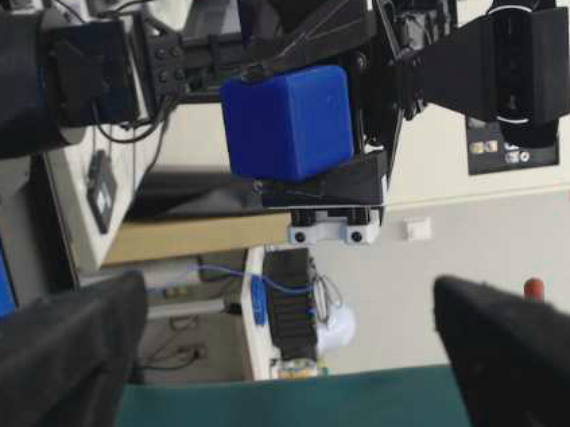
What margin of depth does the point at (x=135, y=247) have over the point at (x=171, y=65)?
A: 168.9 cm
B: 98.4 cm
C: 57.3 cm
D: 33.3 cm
A
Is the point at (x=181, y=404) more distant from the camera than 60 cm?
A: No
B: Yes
B
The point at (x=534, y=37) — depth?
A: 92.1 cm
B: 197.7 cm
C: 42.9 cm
C
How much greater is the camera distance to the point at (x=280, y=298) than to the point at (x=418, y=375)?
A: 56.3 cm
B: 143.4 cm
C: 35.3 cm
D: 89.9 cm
B
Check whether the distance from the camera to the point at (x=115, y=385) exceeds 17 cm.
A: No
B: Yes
A
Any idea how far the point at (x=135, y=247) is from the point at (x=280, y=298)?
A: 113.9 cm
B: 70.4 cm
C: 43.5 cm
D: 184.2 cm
C
